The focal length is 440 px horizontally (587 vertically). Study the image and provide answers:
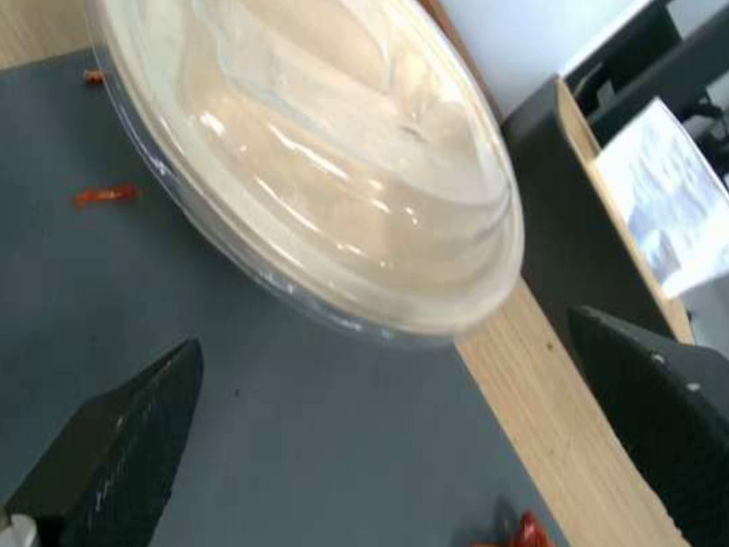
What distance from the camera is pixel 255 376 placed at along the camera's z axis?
184 mm

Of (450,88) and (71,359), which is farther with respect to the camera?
(450,88)

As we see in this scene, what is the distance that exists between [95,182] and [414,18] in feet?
0.557

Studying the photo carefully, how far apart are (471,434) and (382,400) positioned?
7.4cm

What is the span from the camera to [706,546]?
0.079 meters

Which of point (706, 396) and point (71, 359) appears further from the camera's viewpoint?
point (71, 359)

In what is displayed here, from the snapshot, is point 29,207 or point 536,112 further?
point 536,112

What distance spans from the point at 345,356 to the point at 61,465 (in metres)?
0.156

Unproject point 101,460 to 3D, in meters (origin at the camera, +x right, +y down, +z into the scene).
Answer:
(-0.046, 0.024, 0.073)

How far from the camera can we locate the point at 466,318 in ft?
0.618

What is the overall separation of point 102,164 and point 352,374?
0.429ft

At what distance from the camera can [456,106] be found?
0.244m

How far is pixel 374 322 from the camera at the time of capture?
0.523 feet

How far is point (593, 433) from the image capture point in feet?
1.284

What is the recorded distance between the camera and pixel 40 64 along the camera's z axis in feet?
0.546

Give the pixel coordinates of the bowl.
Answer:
[309, 149]

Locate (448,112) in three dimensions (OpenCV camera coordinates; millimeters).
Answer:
(45, -65, 242)

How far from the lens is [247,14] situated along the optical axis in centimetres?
18.2
